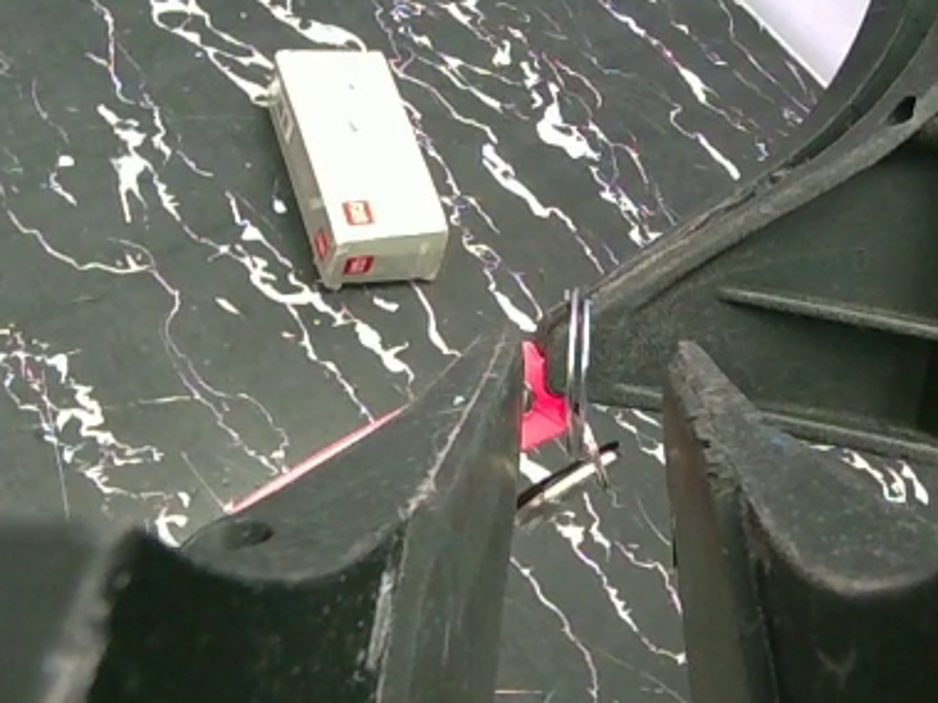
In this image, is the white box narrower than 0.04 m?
No.
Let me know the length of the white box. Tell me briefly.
0.118 m end to end.
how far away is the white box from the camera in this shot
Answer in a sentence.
The camera is 0.439 m from the white box.
